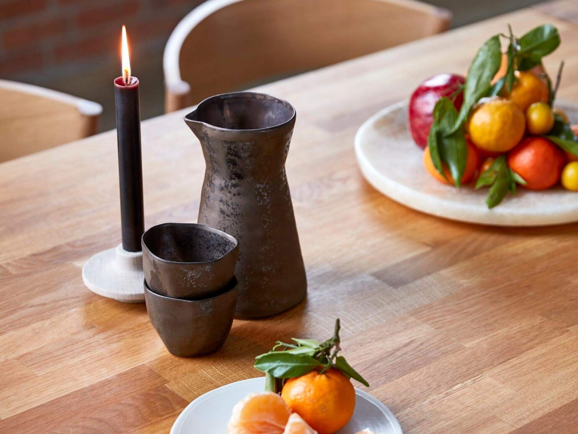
### farther from camera: the spot at pixel (x=74, y=289) than the red apple?
No.

### What depth would a depth sensor at the camera report for the brown stoneware carafe? Answer in centimeters.
Roughly 101.2 centimeters.

### Need depth of the dark ceramic cup at (x=187, y=259) from the camera. Answer in centimeters.
Roughly 100.4 centimeters.

### distance camera the lit candle at (x=130, y=154)
Answer in centimeters.
Roughly 102.3 centimeters.

### What's the distance from my viewpoint to the spot at pixel (x=168, y=347)? Answer in centimeters.
Roughly 99.5 centimeters.

